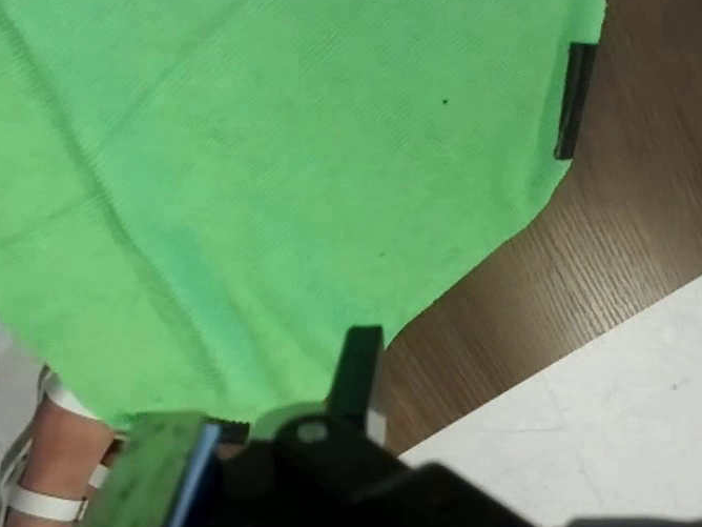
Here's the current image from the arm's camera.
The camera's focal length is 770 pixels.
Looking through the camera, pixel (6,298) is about 13 inches away.
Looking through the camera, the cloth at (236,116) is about 12 inches away.
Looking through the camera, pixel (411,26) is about 12 inches away.
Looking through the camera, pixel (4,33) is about 11 inches away.
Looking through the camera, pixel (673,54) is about 12 inches away.
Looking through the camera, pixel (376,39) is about 12 inches away.
